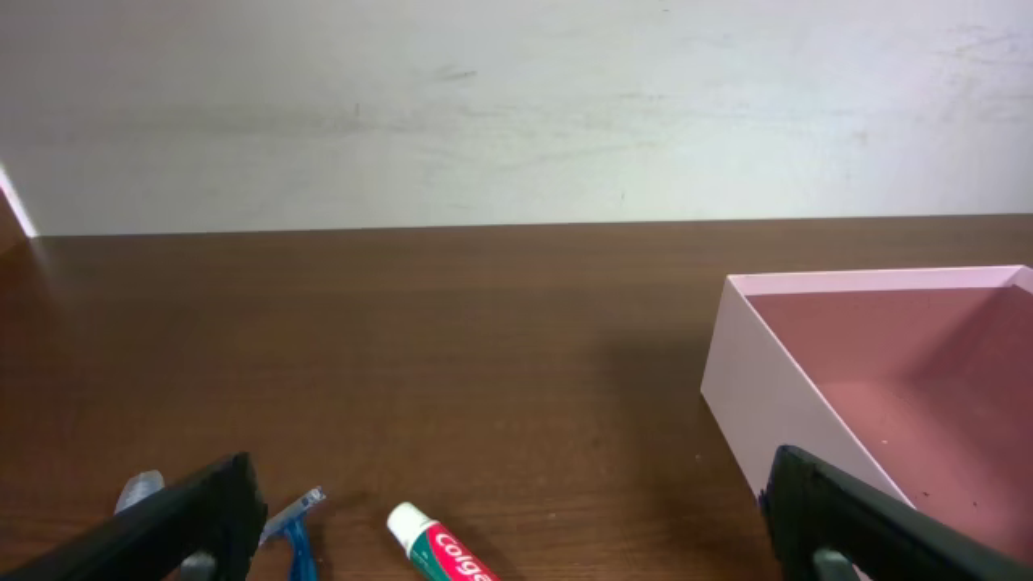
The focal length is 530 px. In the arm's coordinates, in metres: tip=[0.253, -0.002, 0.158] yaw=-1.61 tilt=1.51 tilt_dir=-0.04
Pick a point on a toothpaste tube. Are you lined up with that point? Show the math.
Toothpaste tube: pixel (439, 555)
Where the gripper would land if lowered straight down: below the image
Gap right in the image ~ -0.036 m
Gap up in the image ~ 0.083 m
Image right, in the arm's axes = (cos(yaw), sin(yaw)) = (cos(-1.61), sin(-1.61)) = (-0.039, -0.999)
Image up, in the arm's axes = (-sin(yaw), cos(yaw)) = (0.999, -0.039)
Move = gap right * image right + gap up * image up = -0.036 * (-0.039, -0.999) + 0.083 * (0.999, -0.039) = (0.084, 0.033) m
New position = tip + move = (0.253, -0.002) + (0.084, 0.033) = (0.337, 0.031) m
Length of the move = sqrt(0.084**2 + 0.033**2) = 0.090 m
Lined up (within 0.02 m)? 0.090 >= 0.02, so no
